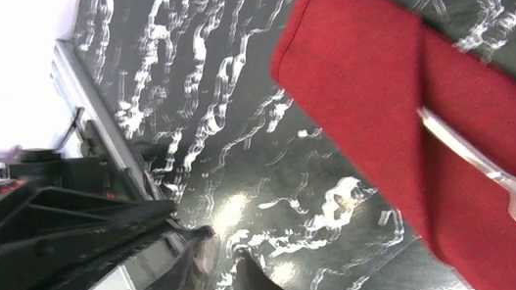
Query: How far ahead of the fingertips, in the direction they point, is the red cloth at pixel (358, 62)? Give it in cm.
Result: 13.2 centimetres.
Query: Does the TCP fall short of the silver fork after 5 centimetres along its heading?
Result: Yes.
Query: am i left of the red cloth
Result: Yes.
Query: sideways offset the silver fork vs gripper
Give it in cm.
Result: 12.1 centimetres to the right.
